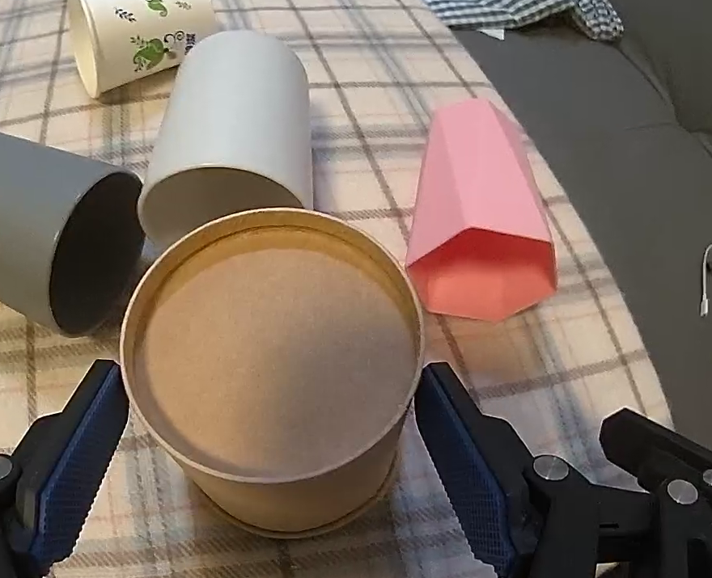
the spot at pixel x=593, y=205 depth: 58 cm.
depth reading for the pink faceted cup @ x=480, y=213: 19 cm.
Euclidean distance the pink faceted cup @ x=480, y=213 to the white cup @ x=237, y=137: 10 cm.
